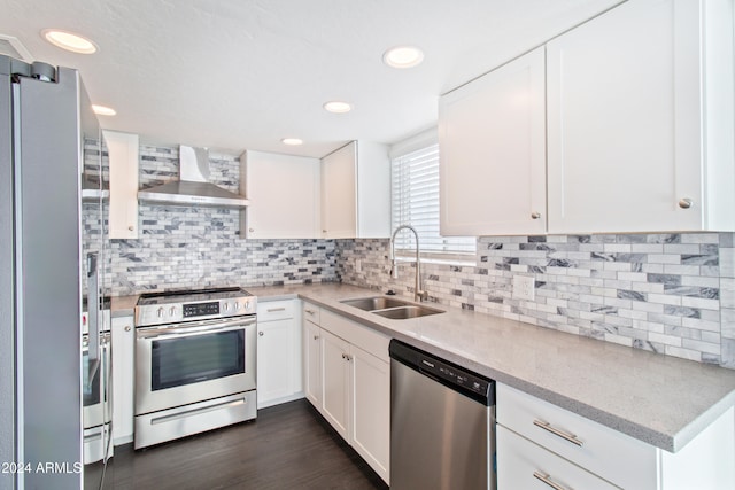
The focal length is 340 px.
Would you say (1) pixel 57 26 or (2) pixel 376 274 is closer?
(1) pixel 57 26

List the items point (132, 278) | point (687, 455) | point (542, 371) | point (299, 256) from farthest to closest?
point (299, 256) > point (132, 278) > point (542, 371) > point (687, 455)

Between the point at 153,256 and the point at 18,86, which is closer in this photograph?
the point at 18,86

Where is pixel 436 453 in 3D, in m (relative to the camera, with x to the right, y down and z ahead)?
(0.30, 0.89, 1.45)

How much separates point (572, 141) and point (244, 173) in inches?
107

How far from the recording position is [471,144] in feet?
5.54

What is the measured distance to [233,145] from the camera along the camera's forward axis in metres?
2.90

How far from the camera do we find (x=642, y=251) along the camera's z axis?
1.35 meters

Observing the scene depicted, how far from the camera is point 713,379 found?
1.07 meters

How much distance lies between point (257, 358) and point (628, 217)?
2589mm

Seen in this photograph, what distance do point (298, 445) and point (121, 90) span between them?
2.42 m

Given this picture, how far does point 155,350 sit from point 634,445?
2.59 meters

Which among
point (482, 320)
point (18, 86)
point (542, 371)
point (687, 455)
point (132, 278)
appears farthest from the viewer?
point (132, 278)

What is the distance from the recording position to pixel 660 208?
3.40 ft

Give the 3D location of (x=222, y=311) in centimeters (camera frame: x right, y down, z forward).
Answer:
(-109, 50, 255)

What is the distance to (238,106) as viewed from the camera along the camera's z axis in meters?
2.06

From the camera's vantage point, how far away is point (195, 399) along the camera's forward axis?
2459 millimetres

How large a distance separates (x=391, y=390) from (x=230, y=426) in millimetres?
1580

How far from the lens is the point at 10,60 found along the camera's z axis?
27.4 inches

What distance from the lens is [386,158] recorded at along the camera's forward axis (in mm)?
2924

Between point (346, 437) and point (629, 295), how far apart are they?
1.81 metres

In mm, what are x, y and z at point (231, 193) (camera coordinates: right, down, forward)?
(-1198, -455, 2992)
